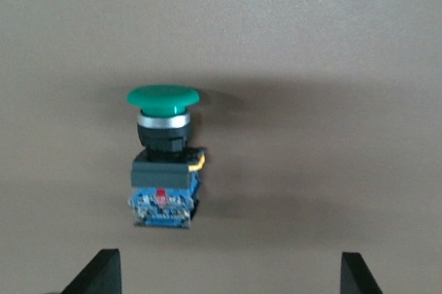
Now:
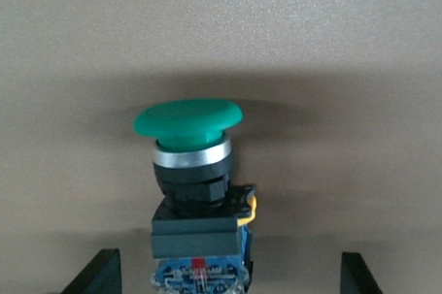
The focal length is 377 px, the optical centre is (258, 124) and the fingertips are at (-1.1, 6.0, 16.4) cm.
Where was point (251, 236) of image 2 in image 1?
[201, 183]
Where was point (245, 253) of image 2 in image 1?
[193, 192]
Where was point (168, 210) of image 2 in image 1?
[144, 156]
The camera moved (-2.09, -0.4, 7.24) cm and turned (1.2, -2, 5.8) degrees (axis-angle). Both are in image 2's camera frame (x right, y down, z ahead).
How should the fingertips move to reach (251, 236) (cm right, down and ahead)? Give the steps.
Same point in image 1: (201, 183)
Lens distortion: small
Without the rotation = (201, 183) rotated by (-1.2, 2, -5.8) degrees = (221, 196)
Parallax in y = 196 − 236 = -40 px
Pixels from centre = 196 − 124 = 72 px
Depth = (focal length × move down − pixels from centre × move ahead) ÷ parallax = (377 × (-0.4) − 72 × 7.24) ÷ (-40) = (-150.8 − 521.28) ÷ (-40) = -672.08 ÷ (-40) = 16.8 cm
Right of the camera = (x − centre x) × depth ÷ focal length = (251 − 258) × 16.8 ÷ 377 = -0.3 cm
Down from the camera = (y − centre y) × depth ÷ focal length = (236 − 124) × 16.8 ÷ 377 = 5.0 cm
Offset = (right, down, depth) − fingertips = (-0.3, 5.0, 16.8) − (-1.1, 6.0, 16.4) = (0.8, -1.0, 0.4) cm
If I closed now, would that point be between the fingertips? maybe
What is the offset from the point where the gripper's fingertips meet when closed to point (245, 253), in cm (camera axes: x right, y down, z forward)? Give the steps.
Same point in image 1: (193, 192)
Lens distortion: small
Without the rotation = (193, 192) rotated by (-1.2, 2, -5.8) degrees = (214, 205)
Parallax in y = 205 − 253 = -48 px
Pixels from centre = 205 − 124 = 81 px
Depth = (focal length × move down − pixels from centre × move ahead) ÷ parallax = (377 × (-0.4) − 81 × 7.24) ÷ (-48) = (-150.8 − 586.44) ÷ (-48) = -737.24 ÷ (-48) = 15.4 cm
Right of the camera = (x − centre x) × depth ÷ focal length = (245 − 258) × 15.4 ÷ 377 = -0.5 cm
Down from the camera = (y − centre y) × depth ÷ focal length = (253 − 124) × 15.4 ÷ 377 = 5.3 cm
Offset = (right, down, depth) − fingertips = (-0.5, 5.3, 15.4) − (-1.1, 6.0, 16.4) = (0.6, -0.7, -1.0) cm
If I closed now, would that point be between the fingertips? yes
